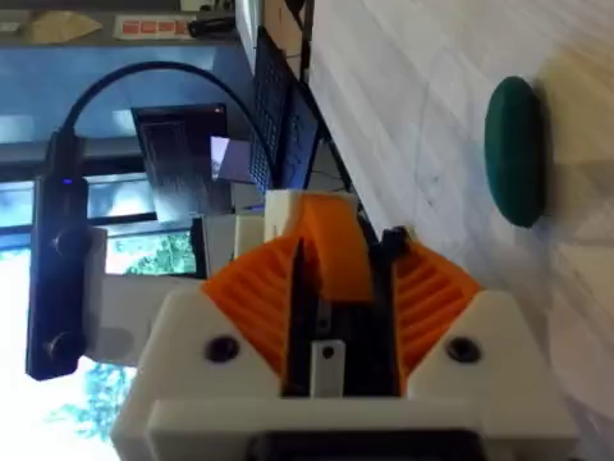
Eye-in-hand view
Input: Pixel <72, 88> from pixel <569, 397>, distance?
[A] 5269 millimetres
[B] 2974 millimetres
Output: B
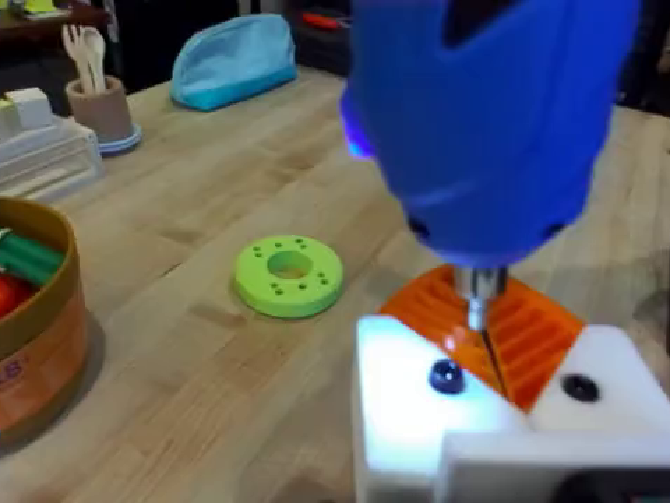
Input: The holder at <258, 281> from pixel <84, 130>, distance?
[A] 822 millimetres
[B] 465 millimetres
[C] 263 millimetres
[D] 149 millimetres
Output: C
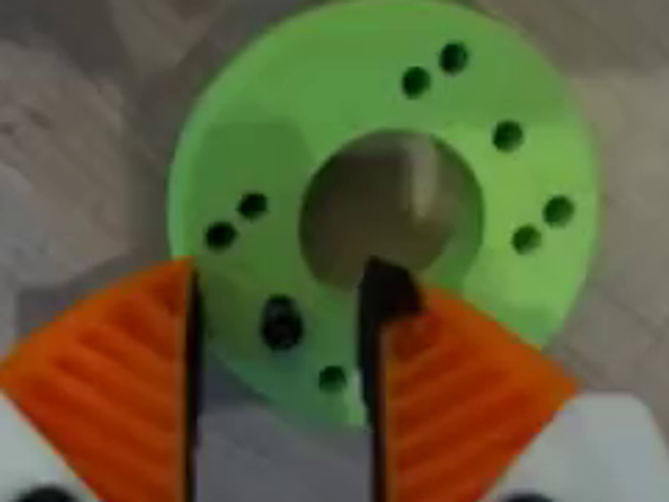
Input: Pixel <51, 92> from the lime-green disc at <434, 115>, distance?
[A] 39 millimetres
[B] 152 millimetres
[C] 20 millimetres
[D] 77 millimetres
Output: D
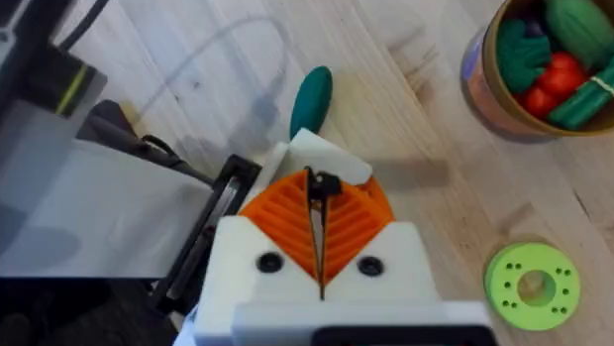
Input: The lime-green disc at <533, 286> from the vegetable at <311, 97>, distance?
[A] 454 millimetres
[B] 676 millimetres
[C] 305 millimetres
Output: C
